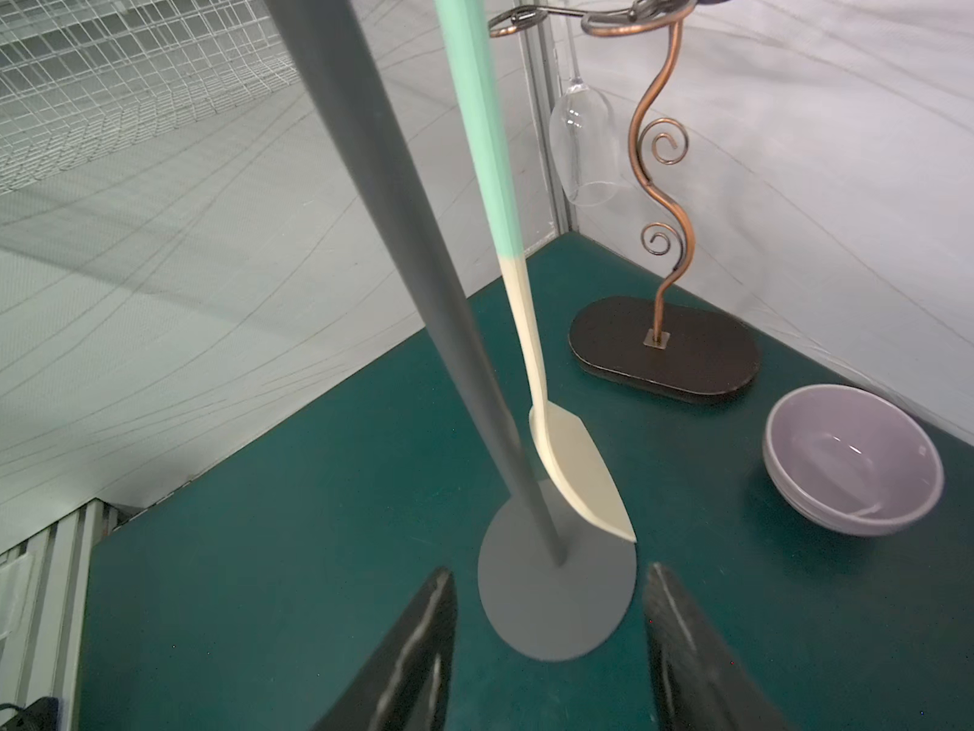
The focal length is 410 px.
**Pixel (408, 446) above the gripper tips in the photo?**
yes

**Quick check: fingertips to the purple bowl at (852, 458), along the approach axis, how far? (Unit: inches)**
8.9 in

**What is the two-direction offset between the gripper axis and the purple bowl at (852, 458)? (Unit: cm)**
26.9 cm right, 14.9 cm down

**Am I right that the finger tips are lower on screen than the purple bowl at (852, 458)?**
yes

